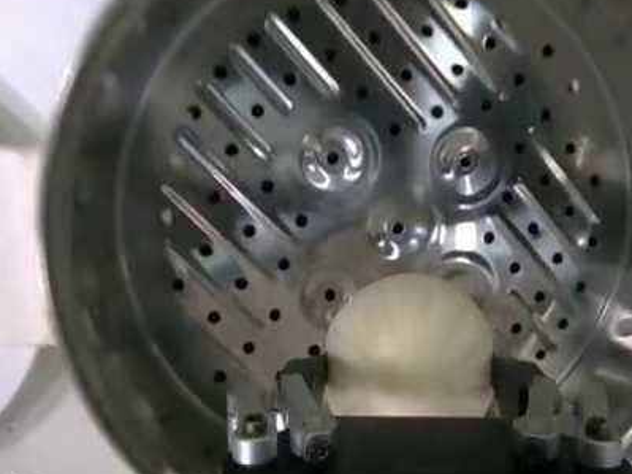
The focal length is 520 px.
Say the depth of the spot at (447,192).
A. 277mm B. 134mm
A
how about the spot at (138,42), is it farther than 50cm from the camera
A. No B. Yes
A
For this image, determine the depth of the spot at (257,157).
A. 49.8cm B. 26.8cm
B
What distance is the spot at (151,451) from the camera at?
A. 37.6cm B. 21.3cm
B
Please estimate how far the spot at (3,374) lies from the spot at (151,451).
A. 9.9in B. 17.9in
A
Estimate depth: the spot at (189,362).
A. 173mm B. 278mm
B
